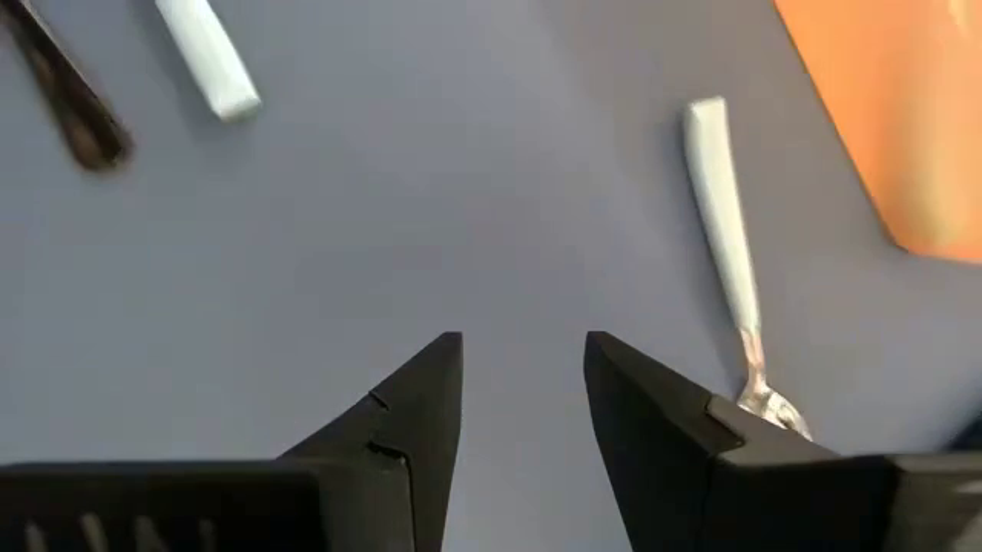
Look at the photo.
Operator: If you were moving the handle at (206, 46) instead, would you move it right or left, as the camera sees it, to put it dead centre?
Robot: right
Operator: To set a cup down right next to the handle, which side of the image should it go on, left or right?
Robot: left
